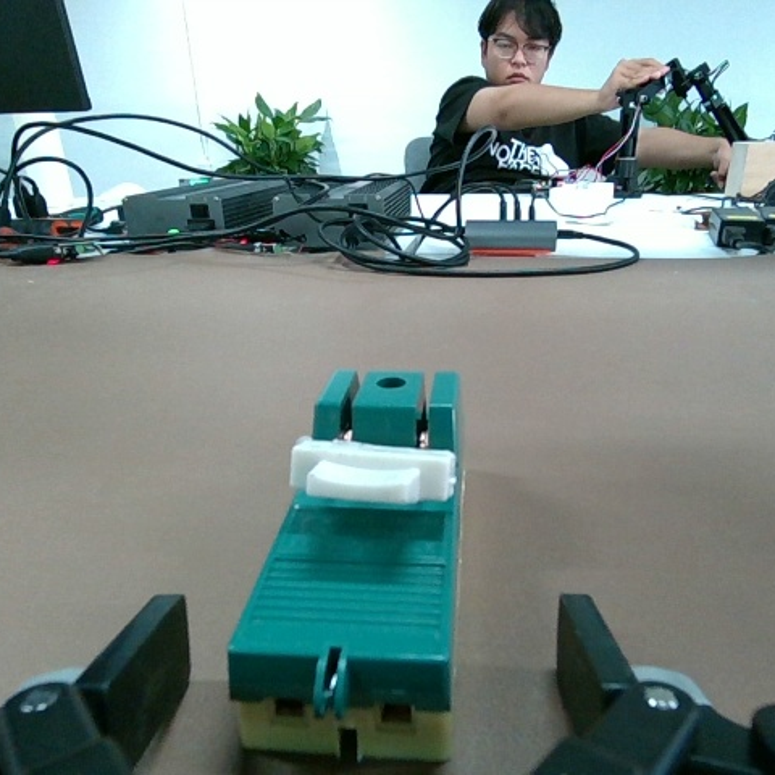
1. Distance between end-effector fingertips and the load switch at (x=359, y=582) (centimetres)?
3.5
